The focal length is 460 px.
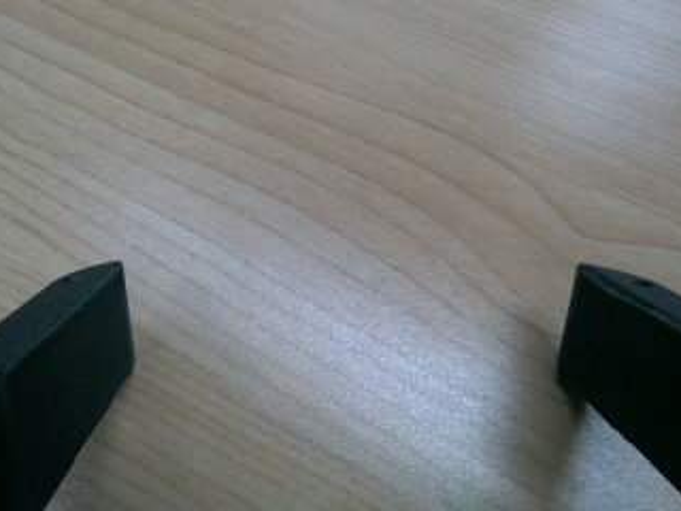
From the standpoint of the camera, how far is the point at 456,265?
110 millimetres

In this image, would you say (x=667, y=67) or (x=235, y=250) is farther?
(x=667, y=67)

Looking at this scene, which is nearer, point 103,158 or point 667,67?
point 103,158

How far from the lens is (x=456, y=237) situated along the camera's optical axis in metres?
0.11

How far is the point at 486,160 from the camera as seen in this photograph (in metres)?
0.12

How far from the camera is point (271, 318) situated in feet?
0.33

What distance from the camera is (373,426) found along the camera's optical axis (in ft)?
0.31

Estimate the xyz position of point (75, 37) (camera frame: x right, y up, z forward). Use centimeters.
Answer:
(-8.2, 6.8, 13.7)

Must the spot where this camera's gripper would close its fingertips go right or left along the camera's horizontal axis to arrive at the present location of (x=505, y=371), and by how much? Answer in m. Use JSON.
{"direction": "right", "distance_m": 0.035}

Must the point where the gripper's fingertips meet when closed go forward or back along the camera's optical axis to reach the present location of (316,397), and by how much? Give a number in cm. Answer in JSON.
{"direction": "back", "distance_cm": 1.8}

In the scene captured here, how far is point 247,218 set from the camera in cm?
11.2

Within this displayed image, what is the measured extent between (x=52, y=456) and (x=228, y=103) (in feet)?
0.32

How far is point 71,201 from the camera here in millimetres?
111

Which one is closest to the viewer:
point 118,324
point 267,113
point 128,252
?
point 118,324

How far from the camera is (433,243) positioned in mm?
112

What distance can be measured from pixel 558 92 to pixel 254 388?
0.12 metres

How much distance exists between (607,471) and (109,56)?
0.536ft

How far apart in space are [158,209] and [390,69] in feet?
0.26

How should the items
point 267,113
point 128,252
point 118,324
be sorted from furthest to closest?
point 267,113
point 128,252
point 118,324

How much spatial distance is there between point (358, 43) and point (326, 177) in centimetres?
5.1

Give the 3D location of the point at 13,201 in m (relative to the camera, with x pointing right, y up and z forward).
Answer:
(-0.083, 0.014, 0.110)

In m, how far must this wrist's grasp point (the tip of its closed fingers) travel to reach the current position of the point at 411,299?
0.02

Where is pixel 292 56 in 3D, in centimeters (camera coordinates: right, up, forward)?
(-1.5, 6.0, 13.8)

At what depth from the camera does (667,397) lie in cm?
6.8

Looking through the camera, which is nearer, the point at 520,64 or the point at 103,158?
the point at 103,158

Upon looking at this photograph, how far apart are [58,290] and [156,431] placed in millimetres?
37

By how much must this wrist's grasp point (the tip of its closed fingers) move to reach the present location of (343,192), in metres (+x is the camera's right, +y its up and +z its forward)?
(0.001, 0.022, 0.005)
